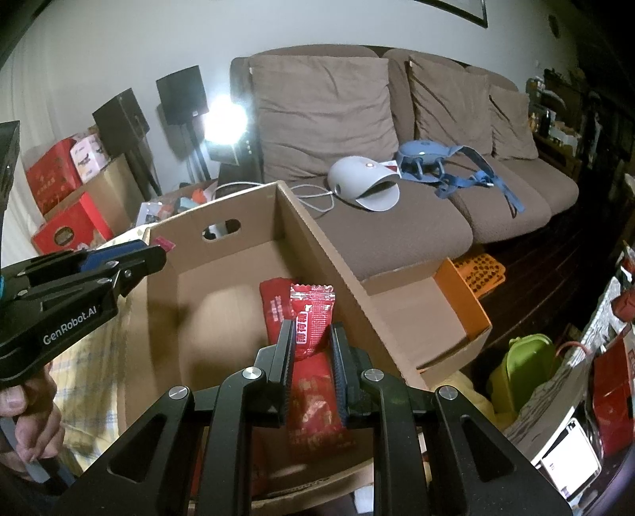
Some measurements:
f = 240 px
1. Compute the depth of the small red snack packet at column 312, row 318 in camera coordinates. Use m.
0.127 m
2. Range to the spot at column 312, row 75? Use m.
0.692 m
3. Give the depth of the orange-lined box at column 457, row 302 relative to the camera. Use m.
0.595 m
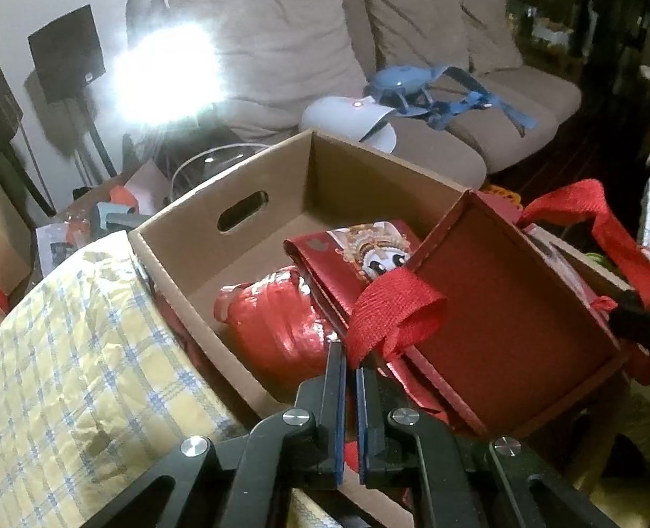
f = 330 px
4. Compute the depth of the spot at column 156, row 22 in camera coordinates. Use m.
0.613 m
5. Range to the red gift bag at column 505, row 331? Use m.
0.155 m
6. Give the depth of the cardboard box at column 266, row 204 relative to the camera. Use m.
0.374 m
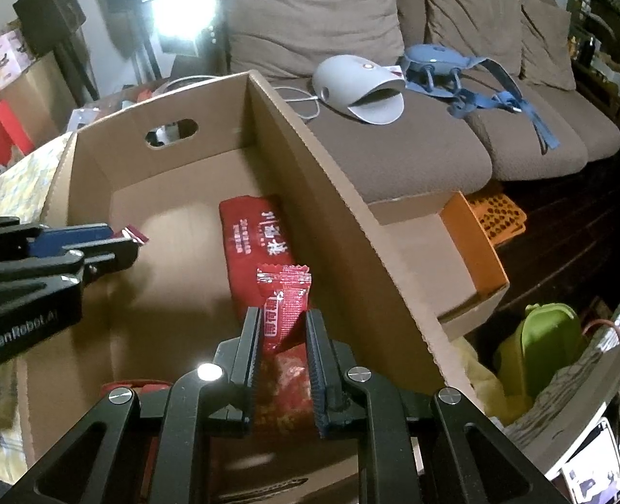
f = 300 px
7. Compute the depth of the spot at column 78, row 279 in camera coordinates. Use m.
0.090 m
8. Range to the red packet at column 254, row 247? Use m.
0.276 m
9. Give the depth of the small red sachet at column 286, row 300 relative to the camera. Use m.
0.128 m
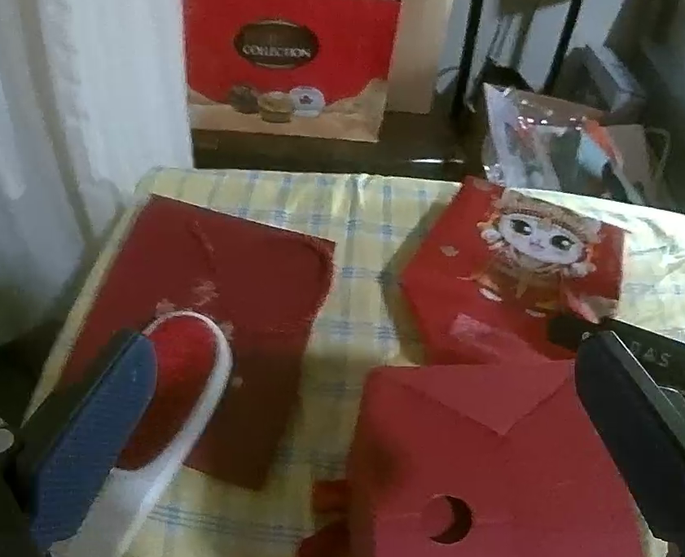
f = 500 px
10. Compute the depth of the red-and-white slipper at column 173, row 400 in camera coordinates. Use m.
0.262 m
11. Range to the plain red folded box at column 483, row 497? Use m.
0.156 m
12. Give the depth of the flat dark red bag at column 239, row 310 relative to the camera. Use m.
0.310 m
